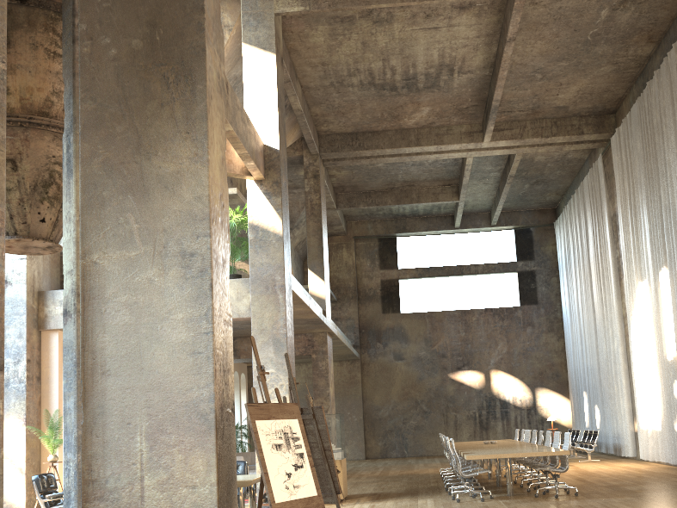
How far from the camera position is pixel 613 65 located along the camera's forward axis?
707 inches

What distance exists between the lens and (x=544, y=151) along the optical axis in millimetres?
21772

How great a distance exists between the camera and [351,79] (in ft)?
59.9

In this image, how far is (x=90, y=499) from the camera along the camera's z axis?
5881 mm

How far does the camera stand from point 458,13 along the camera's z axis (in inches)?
613

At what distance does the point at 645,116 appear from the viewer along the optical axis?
17557 mm

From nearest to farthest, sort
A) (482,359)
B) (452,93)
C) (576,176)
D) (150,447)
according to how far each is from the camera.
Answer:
(150,447) < (452,93) < (576,176) < (482,359)

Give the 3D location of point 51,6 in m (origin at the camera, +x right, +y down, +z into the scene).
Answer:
(-3.11, -2.66, 8.71)

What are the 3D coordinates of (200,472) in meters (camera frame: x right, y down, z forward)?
(-1.09, 1.71, 5.84)

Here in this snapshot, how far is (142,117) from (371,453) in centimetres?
2393

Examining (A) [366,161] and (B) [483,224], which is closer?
(A) [366,161]

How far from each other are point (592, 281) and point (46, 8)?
18.8m

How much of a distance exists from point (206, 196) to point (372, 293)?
23.9m

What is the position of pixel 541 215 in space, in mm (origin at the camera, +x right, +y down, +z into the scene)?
(7968, -1493, 29598)

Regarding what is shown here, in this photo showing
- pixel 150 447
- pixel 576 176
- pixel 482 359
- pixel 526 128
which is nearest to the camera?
pixel 150 447

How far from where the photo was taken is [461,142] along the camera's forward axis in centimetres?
2101

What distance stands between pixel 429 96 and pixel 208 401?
14662 mm

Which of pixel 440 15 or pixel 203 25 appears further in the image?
pixel 440 15

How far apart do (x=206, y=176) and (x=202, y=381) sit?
1.68m

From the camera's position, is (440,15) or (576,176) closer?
(440,15)

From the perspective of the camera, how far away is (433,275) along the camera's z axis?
98.0 ft

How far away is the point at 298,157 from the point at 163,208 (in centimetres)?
1545

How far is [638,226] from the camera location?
18.4 metres
